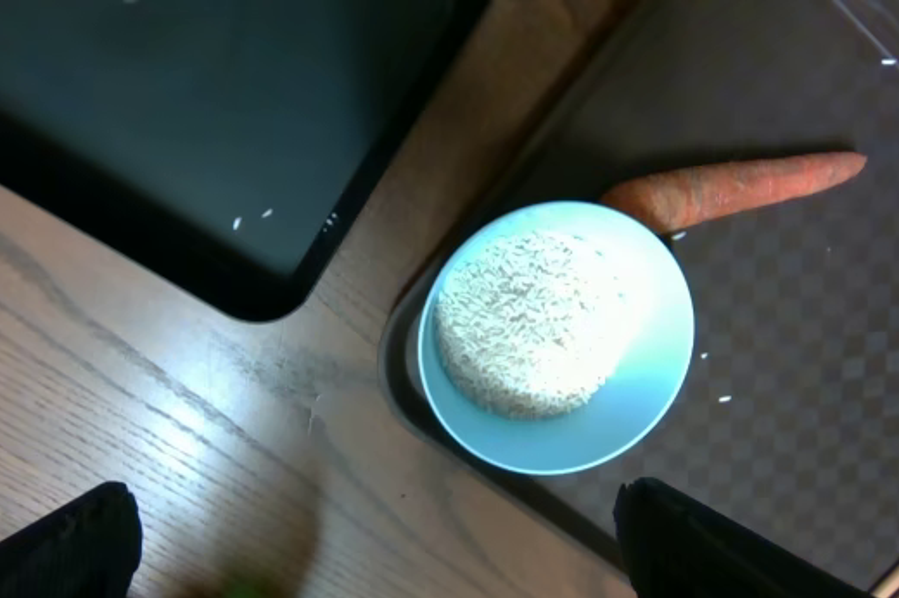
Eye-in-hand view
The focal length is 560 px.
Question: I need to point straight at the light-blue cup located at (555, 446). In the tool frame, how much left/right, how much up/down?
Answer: It's 8.6 centimeters to the right and 10.0 centimeters down.

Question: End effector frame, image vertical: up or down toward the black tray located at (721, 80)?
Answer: Shift up.

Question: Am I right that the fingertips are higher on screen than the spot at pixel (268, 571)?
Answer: Yes.

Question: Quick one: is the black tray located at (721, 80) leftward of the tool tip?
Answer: No.

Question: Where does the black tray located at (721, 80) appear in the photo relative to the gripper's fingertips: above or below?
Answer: In the photo, the black tray located at (721, 80) is above the gripper's fingertips.

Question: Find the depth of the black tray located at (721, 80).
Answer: 26.5 centimeters or so.

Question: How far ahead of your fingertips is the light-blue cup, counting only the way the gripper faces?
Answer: Approximately 13.8 centimeters.

